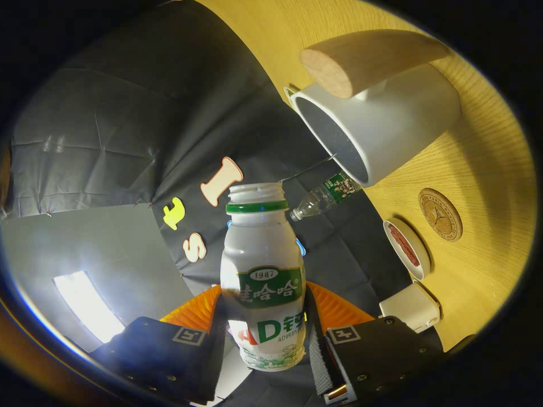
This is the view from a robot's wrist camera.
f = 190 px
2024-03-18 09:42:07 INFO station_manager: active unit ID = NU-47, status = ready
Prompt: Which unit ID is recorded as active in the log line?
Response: The active unit ID recorded in the log line is NU-47.

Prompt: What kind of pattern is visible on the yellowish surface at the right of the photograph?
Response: A wood-grain pattern

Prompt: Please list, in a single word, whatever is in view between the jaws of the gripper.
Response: Bottle

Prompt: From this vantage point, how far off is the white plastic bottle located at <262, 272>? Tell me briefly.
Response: Looks like 9.5 centimetres.

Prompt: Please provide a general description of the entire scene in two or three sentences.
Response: A gripper with orange and black fingers holds a white bottle with a green label above a dark, creased covering. Several letter-shaped pieces and a clear bottle lie on the dark covering. To the right, a yellowish surface holds a white container with a wooden part, a round brown disc and a small white dish with red contents.

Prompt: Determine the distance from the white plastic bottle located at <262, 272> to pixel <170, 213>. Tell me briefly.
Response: approx 135.3 centimetres

